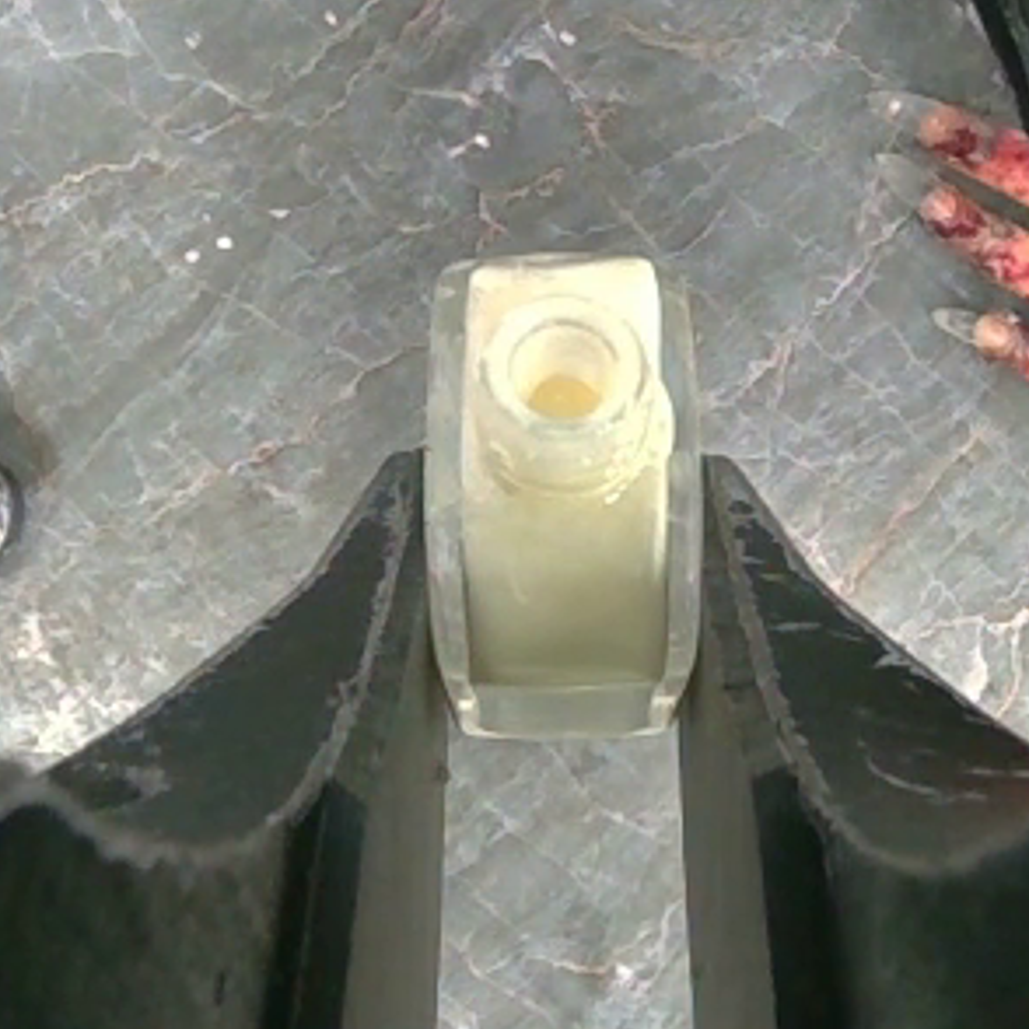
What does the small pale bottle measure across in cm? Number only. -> 2.2
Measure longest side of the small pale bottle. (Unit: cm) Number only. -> 4.2
